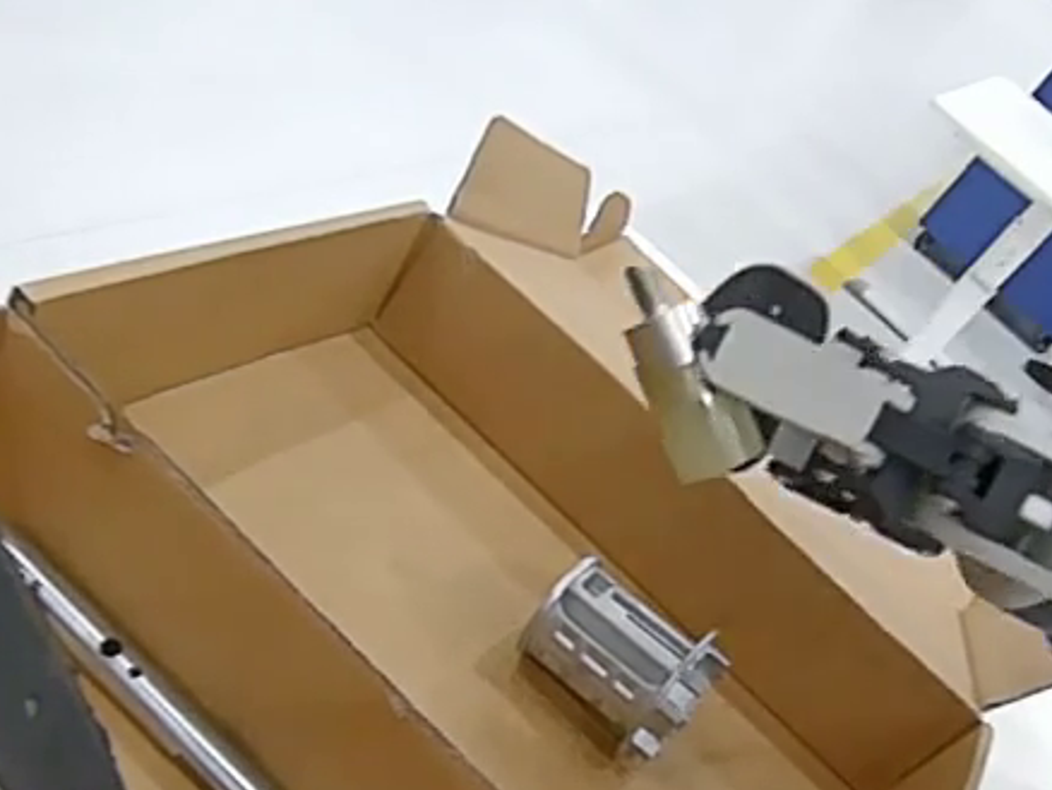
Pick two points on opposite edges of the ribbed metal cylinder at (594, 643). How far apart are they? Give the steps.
True size ≈ 6.5 cm
Edge pixels: (540, 603), (692, 717)
Apparent size = √((692 − 540)² + (717 − 603)²) = 190 px
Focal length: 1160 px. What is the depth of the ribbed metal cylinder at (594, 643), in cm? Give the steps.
Distance from the camera = focal length × true size / apparent size = 1160 × 6.5 / 190 = 39.7 cm
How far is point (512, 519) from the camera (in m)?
0.483
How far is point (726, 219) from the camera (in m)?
2.842
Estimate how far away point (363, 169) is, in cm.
203.7
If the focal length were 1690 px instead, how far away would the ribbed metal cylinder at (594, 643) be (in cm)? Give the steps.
Distance from the camera = focal length × true size / apparent size = 1690 × 6.5 / 190 = 57.8 cm
